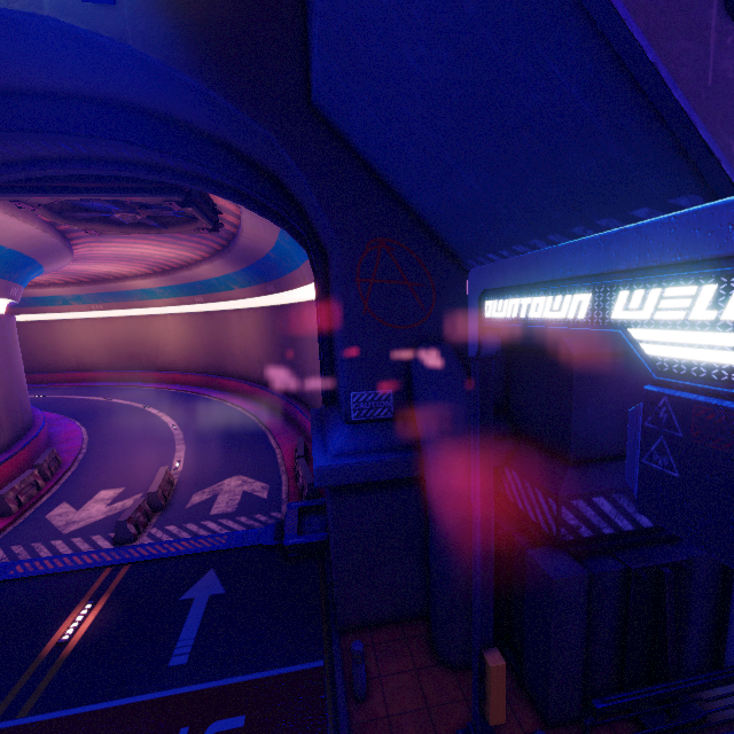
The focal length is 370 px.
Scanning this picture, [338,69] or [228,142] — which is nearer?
[338,69]

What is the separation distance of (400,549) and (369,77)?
8417 mm

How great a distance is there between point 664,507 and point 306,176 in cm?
718

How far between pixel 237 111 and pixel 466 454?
24.6ft

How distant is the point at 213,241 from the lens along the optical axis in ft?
75.4

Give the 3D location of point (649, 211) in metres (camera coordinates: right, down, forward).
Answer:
(2.73, -1.50, 3.55)

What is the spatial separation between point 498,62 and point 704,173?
2.02 m

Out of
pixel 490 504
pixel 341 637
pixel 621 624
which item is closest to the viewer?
pixel 490 504

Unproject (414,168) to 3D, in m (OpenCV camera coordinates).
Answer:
(0.77, -3.23, 5.96)

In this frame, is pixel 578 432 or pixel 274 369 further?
pixel 274 369

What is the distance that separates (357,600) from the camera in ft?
26.0

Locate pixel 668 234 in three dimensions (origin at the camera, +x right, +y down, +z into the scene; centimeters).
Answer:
(155, -68, 188)

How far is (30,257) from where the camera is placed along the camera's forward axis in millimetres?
18016

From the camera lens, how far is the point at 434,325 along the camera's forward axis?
7.79m

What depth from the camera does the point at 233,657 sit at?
7684mm

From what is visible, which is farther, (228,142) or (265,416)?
(265,416)

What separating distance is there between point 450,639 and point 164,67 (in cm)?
1158

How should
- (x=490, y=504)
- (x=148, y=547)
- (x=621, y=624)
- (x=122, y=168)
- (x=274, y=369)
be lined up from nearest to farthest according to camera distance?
1. (x=490, y=504)
2. (x=621, y=624)
3. (x=122, y=168)
4. (x=148, y=547)
5. (x=274, y=369)

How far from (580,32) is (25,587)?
616 inches

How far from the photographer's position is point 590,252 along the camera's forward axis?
240 centimetres

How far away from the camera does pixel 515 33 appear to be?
3.11 metres

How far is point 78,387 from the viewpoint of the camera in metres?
41.9

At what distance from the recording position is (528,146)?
3963 mm
